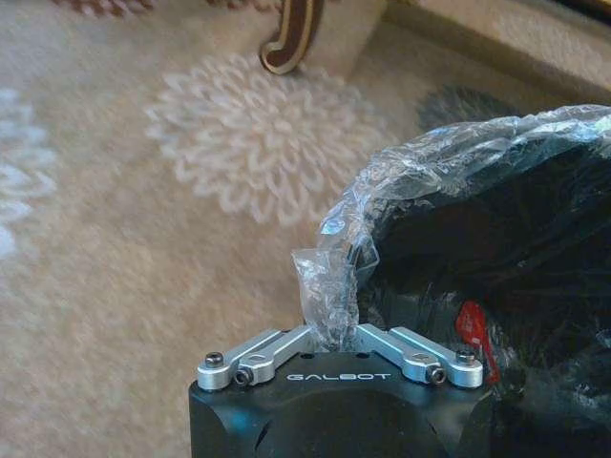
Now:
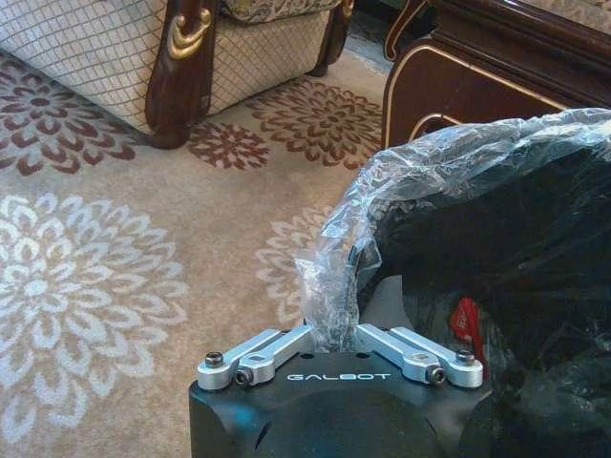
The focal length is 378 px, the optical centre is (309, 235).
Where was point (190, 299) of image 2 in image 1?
[59, 166]
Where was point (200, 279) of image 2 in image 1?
[71, 143]
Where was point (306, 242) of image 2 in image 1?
[210, 96]
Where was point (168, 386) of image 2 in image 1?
[37, 263]
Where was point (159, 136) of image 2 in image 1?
out of view
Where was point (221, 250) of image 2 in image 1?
[98, 110]
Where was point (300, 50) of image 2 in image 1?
out of view
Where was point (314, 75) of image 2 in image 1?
out of view
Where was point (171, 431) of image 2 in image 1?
[45, 309]
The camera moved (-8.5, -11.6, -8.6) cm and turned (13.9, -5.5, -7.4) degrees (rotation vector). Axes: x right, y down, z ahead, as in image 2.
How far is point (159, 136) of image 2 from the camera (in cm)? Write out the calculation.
Same point in image 1: out of view, so can't triangulate
Depth ≈ 87.8 cm
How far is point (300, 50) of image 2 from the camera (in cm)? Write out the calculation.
Same point in image 1: out of view, so can't triangulate
Depth ≈ 123.0 cm
